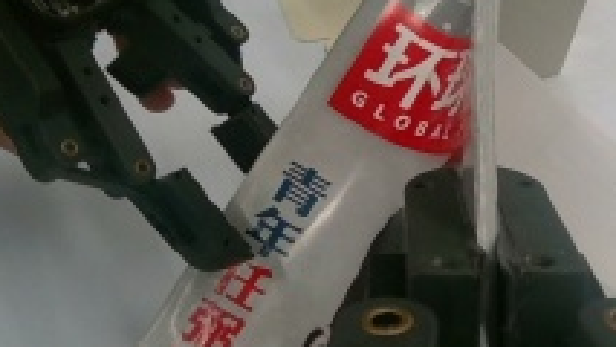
[request] Order the surface at (93,244) and the surface at (192,212) by distance to the camera: which is closest?
[reply] the surface at (192,212)
[request] The surface at (160,88) farther than the surface at (117,151) by (centimeters)?
[reply] about 6 centimeters
[request] The surface at (146,91) is less than 14 centimeters from camera, true?
[reply] no
[request] need distance the surface at (325,281) to the surface at (415,313)
(in centimeters)
[reply] about 16 centimeters
[request] Give the depth of the surface at (415,313) relative to the camera. (in centimeters)
[reply] about 7 centimeters
[request] How far does the camera sit from the surface at (325,281) (centimeters)?
[reply] about 23 centimeters
